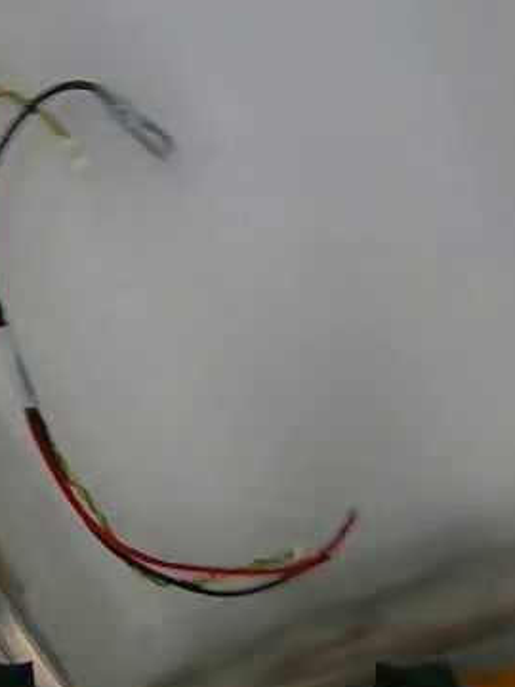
Operator: Guess how far pixel 504,140 is from the lens.
Robot: 17.1 cm
Operator: Is pixel 342,289 more than 8 cm from where the picture was taken?
Robot: yes
Operator: Does the gap between the lens and pixel 205,558 exceed 10 cm?
Robot: yes
Operator: Could you check which is nearer to the camera, pixel 50,373 or pixel 144,12?
Robot: pixel 144,12
Operator: How far away from the viewer does pixel 428,506 sit?
Robot: 20.3 cm
Operator: Distance of pixel 317,205 from the lens?
Robot: 18.0 cm
Operator: Checking: how far is pixel 50,373 from pixel 428,506?
Robot: 10.7 cm
